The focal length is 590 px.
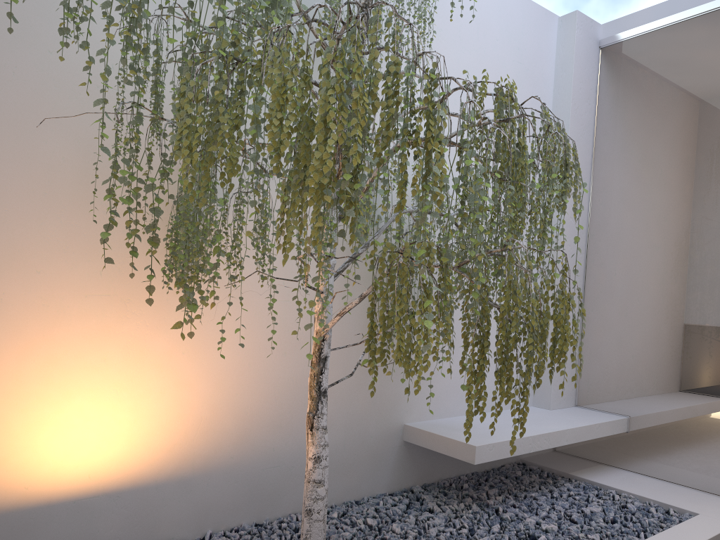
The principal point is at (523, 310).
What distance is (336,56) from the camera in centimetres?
160

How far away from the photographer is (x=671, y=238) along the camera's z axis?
13.4ft

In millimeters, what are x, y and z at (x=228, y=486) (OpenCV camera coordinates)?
(-1471, 884, 2956)

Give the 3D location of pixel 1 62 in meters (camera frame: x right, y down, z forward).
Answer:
(-2.03, -0.95, 2.27)

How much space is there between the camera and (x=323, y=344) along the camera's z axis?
2692 millimetres

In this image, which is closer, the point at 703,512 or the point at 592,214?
the point at 703,512

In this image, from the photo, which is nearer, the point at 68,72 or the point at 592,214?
the point at 68,72

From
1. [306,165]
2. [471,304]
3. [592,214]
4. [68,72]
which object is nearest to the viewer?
[306,165]

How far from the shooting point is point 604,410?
174 inches

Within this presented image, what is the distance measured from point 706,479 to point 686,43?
2.92 meters

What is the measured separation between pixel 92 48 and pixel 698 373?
3623 millimetres

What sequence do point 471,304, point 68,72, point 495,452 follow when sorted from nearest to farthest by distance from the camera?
point 471,304
point 68,72
point 495,452

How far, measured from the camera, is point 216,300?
286 centimetres

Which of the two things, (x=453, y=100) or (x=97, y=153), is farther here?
(x=453, y=100)

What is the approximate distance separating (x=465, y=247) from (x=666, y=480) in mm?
2429

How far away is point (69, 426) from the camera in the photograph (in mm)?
2482

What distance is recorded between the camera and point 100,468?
2.57 metres

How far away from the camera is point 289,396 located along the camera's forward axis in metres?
3.15

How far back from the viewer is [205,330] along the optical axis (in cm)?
284

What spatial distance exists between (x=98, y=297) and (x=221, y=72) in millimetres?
1262

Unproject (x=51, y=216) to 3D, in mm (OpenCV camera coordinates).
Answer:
(-1934, -381, 2399)

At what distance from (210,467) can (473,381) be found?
5.12ft

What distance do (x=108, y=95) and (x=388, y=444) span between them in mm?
2268
